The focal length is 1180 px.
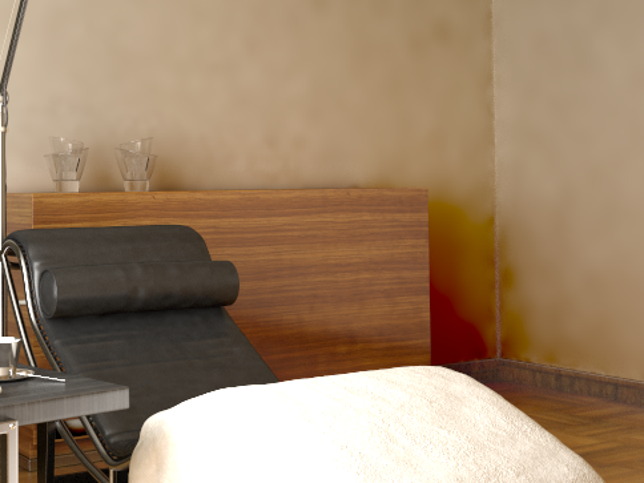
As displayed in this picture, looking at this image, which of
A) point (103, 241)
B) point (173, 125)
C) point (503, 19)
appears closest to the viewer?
point (103, 241)

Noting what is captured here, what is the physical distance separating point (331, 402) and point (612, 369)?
2984 millimetres

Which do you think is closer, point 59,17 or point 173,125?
point 59,17

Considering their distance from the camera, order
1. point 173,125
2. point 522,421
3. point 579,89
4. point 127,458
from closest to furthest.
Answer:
point 522,421 < point 127,458 < point 173,125 < point 579,89

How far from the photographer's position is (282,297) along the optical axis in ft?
14.3

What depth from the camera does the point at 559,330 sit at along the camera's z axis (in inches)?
208

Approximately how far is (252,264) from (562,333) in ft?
5.47

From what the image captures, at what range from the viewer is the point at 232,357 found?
127 inches

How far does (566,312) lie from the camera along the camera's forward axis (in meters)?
5.24

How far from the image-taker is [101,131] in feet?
14.4

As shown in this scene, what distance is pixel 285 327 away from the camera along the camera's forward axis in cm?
436

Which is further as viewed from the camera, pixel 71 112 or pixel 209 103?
pixel 209 103

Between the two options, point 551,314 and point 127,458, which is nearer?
point 127,458

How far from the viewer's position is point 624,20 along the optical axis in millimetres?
4888

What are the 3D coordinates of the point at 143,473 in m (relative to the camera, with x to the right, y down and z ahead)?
(-0.38, 0.49, 2.53)

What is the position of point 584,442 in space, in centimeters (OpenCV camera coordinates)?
(92, 70, 424)

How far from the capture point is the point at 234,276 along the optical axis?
132 inches

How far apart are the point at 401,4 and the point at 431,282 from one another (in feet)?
4.11

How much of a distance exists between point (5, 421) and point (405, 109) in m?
3.35

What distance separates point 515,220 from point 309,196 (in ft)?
4.63

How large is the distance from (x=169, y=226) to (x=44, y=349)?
610 mm

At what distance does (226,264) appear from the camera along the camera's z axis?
3.36 metres

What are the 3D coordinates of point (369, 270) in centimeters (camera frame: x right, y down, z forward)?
(18, 11, 458)
